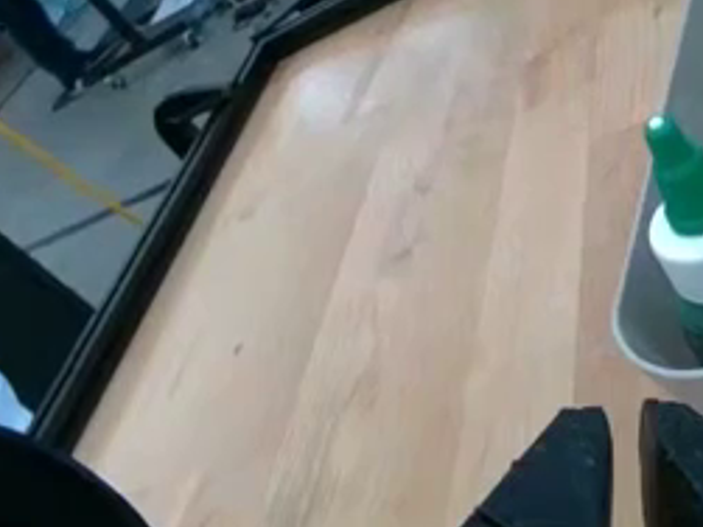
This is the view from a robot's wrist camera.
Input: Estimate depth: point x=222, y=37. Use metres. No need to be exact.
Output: ~4.20 m
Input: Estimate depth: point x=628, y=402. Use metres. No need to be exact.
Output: ~0.29 m
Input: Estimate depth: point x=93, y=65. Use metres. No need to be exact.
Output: ~4.71 m
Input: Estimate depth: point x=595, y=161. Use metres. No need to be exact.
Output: ~0.40 m
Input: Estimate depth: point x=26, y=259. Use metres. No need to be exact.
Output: ~2.69 m
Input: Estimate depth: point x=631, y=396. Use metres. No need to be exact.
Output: ~0.29 m
